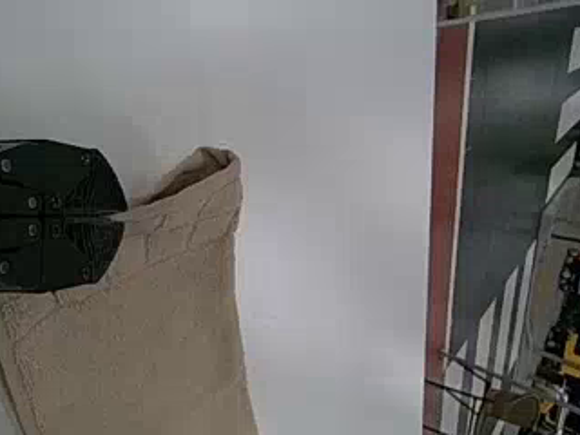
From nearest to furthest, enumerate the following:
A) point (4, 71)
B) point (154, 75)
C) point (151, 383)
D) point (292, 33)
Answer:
point (4, 71) → point (154, 75) → point (151, 383) → point (292, 33)

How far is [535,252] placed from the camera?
18.886 feet

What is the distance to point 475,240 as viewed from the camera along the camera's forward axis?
371.7cm

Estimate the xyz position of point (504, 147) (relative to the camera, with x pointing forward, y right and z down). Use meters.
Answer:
(3.812, 1.985, -0.651)

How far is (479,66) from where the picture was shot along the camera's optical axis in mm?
2993

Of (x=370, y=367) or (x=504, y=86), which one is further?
(x=504, y=86)

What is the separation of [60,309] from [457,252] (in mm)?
3541

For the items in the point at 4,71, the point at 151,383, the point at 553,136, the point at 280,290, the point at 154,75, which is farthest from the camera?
the point at 553,136

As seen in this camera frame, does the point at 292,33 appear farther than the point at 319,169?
No

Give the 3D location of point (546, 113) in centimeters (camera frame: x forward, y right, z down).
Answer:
(479.9, 296.7, -121.5)

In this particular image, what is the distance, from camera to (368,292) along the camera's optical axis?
20.39 inches

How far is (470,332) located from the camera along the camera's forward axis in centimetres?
412.0

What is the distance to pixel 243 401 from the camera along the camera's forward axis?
1.181 feet

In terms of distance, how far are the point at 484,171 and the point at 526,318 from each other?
3.595 m

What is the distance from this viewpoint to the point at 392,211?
0.524 m

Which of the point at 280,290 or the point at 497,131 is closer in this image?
the point at 280,290

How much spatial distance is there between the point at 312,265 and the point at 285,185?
100 millimetres

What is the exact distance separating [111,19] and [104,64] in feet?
0.083

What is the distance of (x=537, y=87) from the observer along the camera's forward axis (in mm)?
4300

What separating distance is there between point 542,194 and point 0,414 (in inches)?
246.62

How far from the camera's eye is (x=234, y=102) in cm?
29.1

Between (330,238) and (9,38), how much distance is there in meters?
0.327

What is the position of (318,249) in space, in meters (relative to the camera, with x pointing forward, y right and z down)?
(0.412, 0.028, 0.033)
